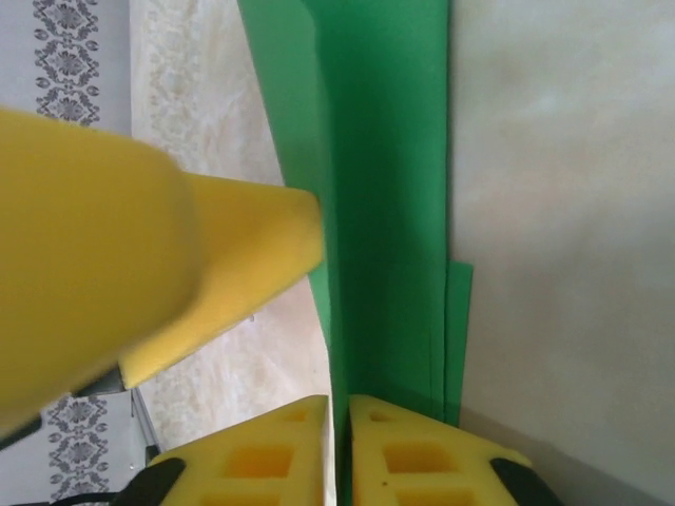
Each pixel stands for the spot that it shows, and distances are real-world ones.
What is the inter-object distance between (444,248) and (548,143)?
0.086 feet

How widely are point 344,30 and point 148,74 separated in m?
0.37

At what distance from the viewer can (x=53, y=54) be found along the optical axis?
0.49m

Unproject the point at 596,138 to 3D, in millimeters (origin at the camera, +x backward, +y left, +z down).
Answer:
(-60, -38, -17)

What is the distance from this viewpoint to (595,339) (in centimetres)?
6.1

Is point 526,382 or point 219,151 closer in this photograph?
point 526,382

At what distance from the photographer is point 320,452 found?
0.07 m

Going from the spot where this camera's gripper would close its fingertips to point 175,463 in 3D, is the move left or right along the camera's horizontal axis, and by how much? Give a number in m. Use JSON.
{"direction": "left", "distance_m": 0.025}

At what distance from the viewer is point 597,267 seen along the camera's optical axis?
60 millimetres

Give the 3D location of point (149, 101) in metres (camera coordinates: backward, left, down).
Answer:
(-0.393, 0.180, -0.149)

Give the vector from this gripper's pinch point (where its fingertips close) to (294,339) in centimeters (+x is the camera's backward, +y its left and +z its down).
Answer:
(-4.8, 1.5, -0.7)

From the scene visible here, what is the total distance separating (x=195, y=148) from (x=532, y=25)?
21.7cm

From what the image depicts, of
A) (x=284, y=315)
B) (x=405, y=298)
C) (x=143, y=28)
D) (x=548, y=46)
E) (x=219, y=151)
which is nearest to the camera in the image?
(x=548, y=46)

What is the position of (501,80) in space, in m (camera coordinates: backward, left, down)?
(-0.073, -0.029, -0.031)

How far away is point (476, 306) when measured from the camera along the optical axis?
7.8 centimetres

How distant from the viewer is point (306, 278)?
13.4cm

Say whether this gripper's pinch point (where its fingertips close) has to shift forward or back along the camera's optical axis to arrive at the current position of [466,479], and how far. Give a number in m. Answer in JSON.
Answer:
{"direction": "back", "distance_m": 0.035}

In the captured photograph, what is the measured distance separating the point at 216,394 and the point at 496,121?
0.20 metres

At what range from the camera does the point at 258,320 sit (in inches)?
6.63

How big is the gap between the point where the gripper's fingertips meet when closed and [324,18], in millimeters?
97

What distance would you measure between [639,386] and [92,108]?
1.987ft

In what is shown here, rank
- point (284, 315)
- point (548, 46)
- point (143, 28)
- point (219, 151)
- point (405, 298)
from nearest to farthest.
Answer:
1. point (548, 46)
2. point (405, 298)
3. point (284, 315)
4. point (219, 151)
5. point (143, 28)

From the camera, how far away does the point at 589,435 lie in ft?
0.20

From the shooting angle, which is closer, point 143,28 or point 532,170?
point 532,170

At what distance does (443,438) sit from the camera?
0.07m
